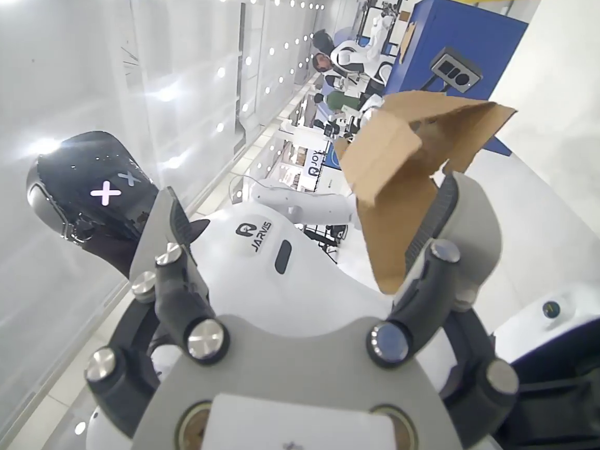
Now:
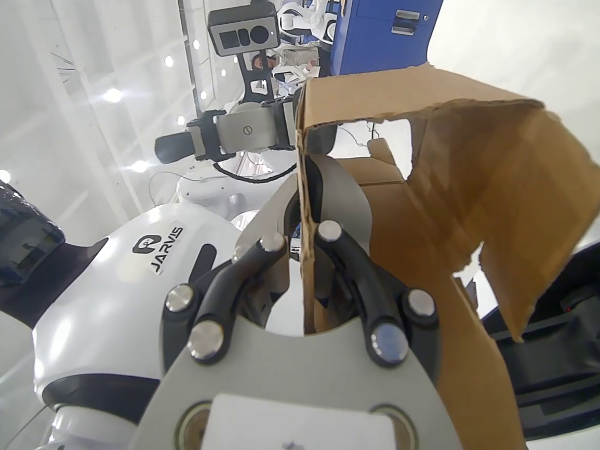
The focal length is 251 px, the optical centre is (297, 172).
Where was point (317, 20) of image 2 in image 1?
[370, 56]
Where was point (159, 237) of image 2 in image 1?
[255, 226]
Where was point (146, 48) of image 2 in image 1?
[204, 57]
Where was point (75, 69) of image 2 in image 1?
[138, 65]
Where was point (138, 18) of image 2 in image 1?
[202, 30]
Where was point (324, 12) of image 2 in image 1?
[380, 52]
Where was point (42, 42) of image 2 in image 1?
[117, 36]
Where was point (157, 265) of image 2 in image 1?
[256, 247]
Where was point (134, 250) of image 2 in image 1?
[237, 232]
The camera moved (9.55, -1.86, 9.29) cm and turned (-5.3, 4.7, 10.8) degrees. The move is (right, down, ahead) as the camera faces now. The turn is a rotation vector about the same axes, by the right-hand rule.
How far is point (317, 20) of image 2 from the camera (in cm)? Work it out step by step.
Match in image 1: (370, 56)
Lens distortion: small
Without the rotation = (370, 56) rotated by (5.3, -4.7, -10.8) degrees = (326, 19)
Disparity in x = 326 − 317 = 9 px, too small to triangulate
Depth by eye ≈ 202.7 cm
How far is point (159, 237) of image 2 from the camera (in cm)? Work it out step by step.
Match in image 1: (255, 226)
Lens distortion: too large to triangulate
Depth by eye ≈ 32.1 cm
